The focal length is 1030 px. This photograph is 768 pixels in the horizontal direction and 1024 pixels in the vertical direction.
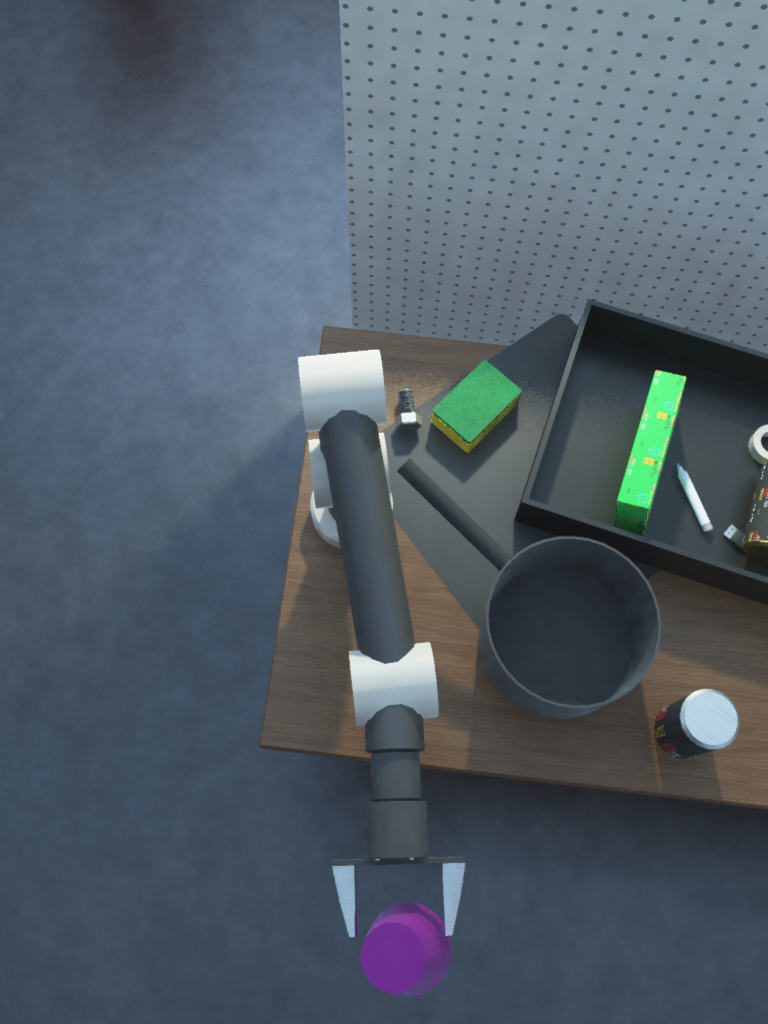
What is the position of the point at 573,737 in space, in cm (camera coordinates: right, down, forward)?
(22.9, 27.3, 124.8)

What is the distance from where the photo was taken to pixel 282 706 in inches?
49.49

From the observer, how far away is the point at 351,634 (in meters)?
1.29

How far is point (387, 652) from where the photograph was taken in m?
1.07

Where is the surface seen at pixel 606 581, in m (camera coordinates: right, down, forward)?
(0.278, 0.087, 1.290)

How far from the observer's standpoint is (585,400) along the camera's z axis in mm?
1387

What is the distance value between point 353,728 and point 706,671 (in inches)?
17.37

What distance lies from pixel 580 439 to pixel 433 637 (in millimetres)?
332

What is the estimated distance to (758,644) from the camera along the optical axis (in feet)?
4.22

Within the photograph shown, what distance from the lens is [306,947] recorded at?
1856mm

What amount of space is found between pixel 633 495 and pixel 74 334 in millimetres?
1441

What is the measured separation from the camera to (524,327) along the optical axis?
1.98 meters

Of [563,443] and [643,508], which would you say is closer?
[643,508]

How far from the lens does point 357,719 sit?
1.07 meters

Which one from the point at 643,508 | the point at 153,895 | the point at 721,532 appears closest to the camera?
the point at 643,508

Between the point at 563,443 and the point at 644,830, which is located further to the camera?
the point at 644,830

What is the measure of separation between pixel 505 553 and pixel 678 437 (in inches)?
13.22
